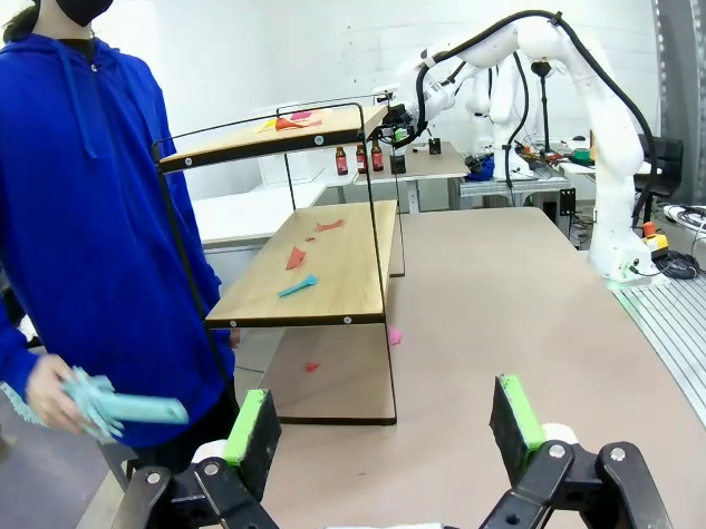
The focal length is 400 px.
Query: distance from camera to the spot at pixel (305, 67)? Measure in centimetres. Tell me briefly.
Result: Measured from the camera, the spot at pixel (305, 67) is 297.9 centimetres away.
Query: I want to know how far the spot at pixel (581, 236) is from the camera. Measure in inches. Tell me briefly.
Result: The spot at pixel (581, 236) is at a depth of 113.8 inches.
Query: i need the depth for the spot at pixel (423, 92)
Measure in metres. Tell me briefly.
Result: In camera coordinates, the spot at pixel (423, 92) has a depth of 1.027 metres.
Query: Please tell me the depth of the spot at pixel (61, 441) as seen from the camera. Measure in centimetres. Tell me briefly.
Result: In this image, the depth of the spot at pixel (61, 441) is roughly 151.7 centimetres.
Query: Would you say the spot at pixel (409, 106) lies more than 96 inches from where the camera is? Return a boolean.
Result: false
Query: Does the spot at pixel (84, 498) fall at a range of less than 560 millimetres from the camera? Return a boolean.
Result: false
